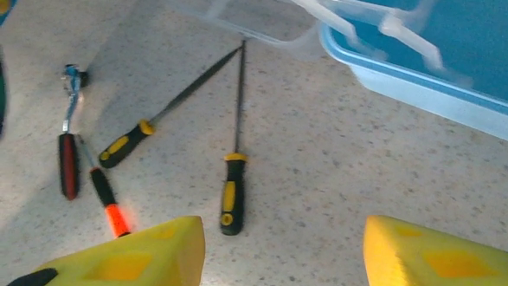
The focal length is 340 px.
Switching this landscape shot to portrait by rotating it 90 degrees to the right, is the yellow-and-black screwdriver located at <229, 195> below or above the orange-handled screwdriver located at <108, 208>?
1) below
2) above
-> 1
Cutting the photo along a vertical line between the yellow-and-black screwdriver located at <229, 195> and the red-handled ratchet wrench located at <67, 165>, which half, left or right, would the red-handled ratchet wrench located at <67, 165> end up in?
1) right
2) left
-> 2
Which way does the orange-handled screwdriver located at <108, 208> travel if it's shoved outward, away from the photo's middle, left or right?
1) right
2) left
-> 2
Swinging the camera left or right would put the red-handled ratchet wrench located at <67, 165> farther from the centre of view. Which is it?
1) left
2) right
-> 2
